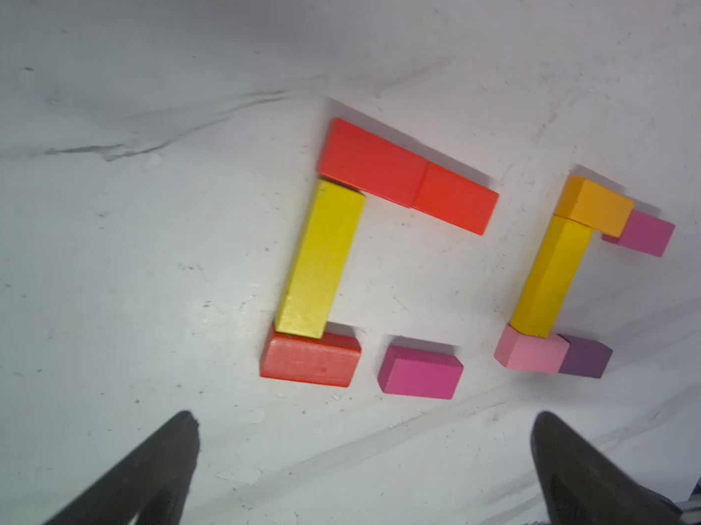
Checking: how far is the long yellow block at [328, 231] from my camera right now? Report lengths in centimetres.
19.5 cm
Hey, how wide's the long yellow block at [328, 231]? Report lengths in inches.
1.1 in
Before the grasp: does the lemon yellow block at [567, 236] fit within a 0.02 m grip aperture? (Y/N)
N
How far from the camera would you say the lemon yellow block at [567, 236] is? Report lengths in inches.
10.0 in
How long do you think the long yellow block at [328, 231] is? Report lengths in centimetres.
8.9 cm
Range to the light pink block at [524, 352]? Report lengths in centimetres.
27.1 cm
